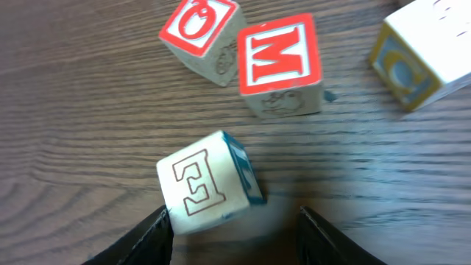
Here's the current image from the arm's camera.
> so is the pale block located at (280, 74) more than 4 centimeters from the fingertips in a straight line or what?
yes
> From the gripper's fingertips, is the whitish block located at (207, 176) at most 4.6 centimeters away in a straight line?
yes
